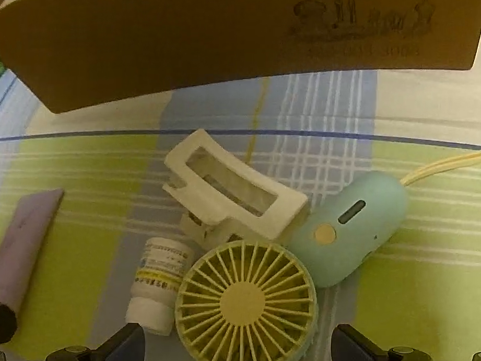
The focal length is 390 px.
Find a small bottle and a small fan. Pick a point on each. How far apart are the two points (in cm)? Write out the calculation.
Small bottle: at (165, 263), depth ≈ 19.5 cm
Small fan: at (246, 305), depth ≈ 16.6 cm
Difference across the image ≈ 4.3 cm
Depth difference = 19.5 - 16.6 = 2.9 cm
Distance = sqrt(difference across the image^2 + depth difference^2) = sqrt(4.3^2 + 2.9^2) = 5.2 cm
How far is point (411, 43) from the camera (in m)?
0.210
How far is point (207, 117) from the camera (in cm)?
25.9
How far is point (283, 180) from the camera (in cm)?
22.6
